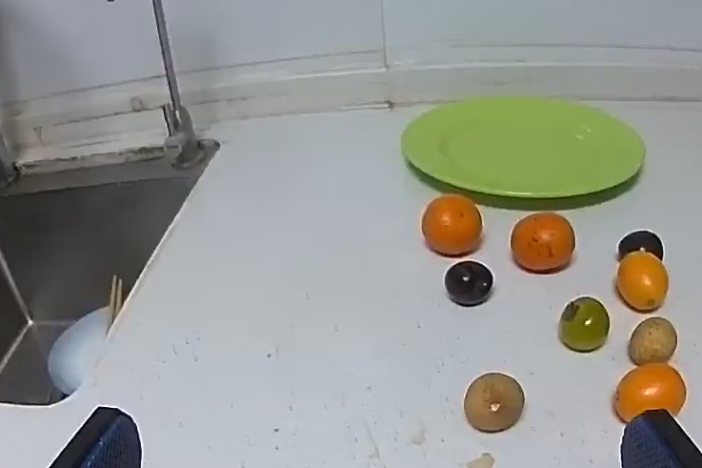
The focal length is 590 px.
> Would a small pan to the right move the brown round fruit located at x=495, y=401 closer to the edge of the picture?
no
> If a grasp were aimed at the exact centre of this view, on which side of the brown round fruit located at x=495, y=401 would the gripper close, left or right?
left
